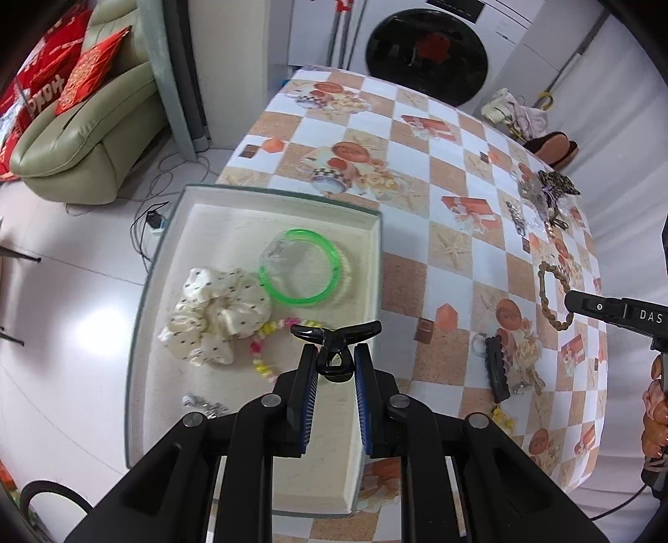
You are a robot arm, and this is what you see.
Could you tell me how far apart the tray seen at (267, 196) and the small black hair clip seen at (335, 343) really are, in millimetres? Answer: About 185 mm
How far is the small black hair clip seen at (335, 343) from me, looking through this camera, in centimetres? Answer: About 11.8 cm
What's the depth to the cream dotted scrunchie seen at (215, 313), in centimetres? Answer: About 19.9 cm
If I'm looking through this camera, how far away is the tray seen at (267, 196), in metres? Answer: About 0.244 m
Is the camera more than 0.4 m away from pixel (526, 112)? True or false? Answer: True
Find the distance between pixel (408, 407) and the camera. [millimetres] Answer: About 75 mm
